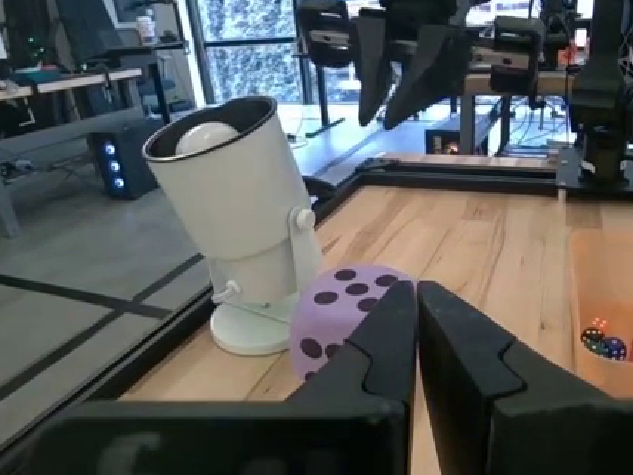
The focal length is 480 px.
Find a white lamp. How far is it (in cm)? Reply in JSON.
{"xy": [241, 209], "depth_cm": 34.6}
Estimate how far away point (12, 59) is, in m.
3.33
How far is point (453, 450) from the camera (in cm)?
7.7
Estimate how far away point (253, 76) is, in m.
5.22
